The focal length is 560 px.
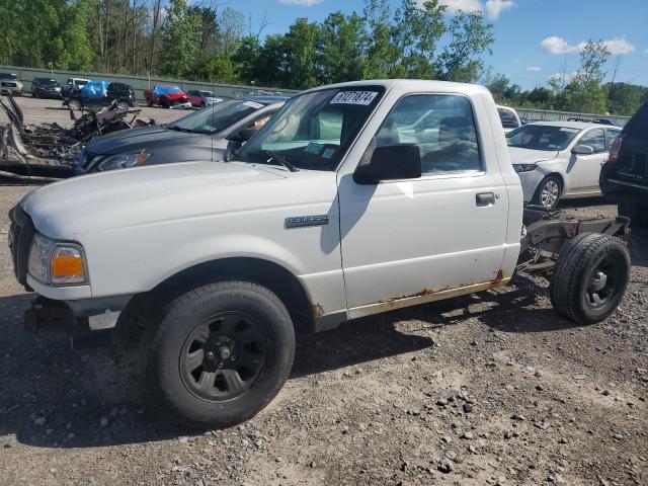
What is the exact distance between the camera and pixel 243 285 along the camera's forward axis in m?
3.06

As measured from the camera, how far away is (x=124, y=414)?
3285mm

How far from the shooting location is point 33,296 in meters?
4.79

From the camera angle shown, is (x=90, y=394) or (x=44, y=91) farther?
(x=44, y=91)

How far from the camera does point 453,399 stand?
11.8ft

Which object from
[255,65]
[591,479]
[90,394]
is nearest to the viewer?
[591,479]

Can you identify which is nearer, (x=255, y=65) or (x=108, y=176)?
(x=108, y=176)

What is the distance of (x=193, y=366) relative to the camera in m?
3.03

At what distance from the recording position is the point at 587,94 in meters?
52.4

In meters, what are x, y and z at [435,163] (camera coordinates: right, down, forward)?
(0.76, -0.54, 3.81)

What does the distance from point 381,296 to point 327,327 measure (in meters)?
0.42

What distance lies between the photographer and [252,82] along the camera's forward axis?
6300cm

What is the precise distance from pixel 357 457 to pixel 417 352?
4.58 feet

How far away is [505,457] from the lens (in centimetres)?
304

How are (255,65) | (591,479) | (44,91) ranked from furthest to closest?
(255,65) → (44,91) → (591,479)

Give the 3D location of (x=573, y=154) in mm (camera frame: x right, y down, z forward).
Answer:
(4554, -1617, 10234)

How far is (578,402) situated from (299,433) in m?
1.84

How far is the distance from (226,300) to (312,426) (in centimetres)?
93

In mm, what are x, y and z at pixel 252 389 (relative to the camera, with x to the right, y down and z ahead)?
(-406, 833, 3193)

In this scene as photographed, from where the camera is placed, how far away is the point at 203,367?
3.08 metres

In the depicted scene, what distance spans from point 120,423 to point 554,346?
3.23m

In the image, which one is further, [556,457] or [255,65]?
[255,65]

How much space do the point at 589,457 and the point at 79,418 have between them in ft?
9.41
